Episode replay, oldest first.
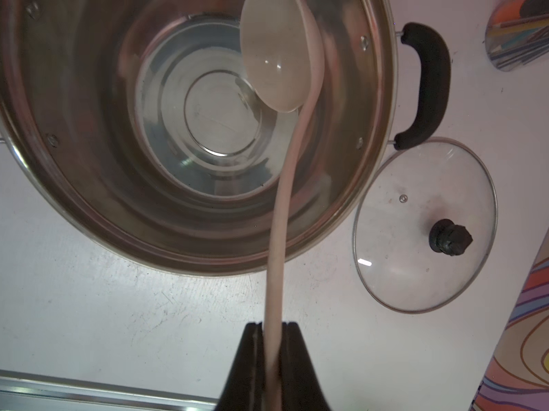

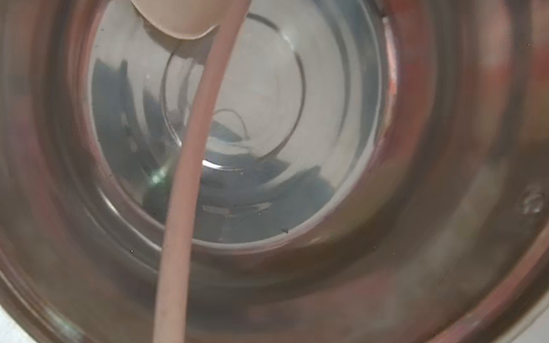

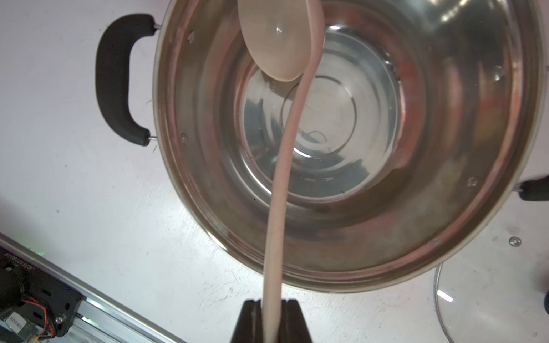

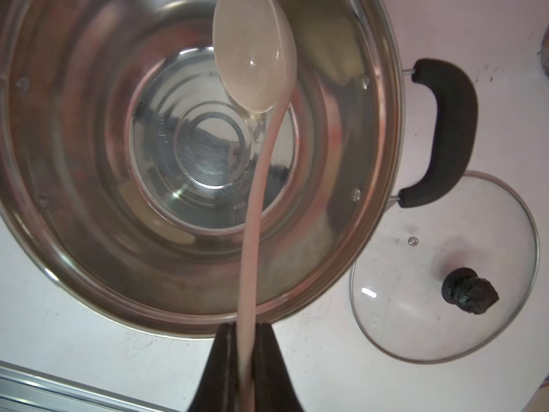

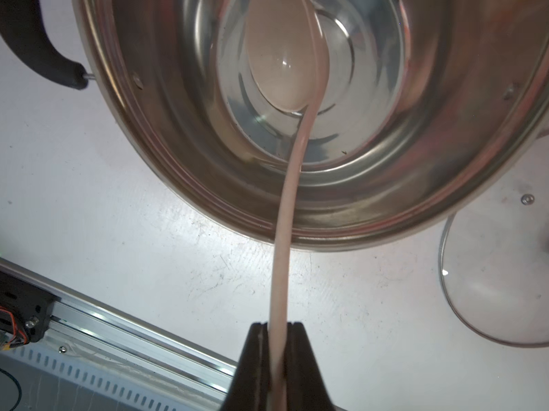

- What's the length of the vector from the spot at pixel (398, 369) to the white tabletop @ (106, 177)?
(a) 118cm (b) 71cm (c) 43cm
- c
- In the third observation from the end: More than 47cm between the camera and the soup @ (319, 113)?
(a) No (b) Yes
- a
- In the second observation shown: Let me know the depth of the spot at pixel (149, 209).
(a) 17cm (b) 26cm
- b
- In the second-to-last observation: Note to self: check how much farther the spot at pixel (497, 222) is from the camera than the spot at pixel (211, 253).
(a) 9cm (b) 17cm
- a
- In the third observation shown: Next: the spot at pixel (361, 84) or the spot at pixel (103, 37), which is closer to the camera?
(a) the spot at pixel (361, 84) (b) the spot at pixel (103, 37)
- b
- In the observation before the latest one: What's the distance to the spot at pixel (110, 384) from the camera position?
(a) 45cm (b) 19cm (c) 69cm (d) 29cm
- d
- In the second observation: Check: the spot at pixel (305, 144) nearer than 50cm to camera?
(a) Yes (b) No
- a
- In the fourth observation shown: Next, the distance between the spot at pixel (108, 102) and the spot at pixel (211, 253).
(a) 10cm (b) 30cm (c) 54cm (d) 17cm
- d
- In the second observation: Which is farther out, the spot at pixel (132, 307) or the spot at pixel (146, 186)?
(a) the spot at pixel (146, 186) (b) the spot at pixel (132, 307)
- a
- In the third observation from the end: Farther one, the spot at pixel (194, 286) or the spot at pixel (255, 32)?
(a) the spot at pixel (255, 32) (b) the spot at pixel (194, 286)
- b
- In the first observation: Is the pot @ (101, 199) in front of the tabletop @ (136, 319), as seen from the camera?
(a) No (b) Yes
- b
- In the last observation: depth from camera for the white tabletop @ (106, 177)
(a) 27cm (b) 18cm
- a
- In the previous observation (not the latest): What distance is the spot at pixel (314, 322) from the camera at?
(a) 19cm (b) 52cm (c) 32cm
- c
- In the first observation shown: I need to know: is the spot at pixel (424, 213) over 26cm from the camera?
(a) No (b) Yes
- b
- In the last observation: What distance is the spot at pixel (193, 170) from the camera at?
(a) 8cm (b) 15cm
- b
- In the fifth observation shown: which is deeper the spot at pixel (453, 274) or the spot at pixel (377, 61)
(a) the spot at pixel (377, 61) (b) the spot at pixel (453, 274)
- b
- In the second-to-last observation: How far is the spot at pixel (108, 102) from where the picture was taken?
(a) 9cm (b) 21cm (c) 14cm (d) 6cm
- b
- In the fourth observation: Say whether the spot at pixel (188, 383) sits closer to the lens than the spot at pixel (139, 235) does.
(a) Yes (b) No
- b
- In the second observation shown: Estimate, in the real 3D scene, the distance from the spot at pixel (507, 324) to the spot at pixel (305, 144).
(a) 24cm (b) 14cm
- b
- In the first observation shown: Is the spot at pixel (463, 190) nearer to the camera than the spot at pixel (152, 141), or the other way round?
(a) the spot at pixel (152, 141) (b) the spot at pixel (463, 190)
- a
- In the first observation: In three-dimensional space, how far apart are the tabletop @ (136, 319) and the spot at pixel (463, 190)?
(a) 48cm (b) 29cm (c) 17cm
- a
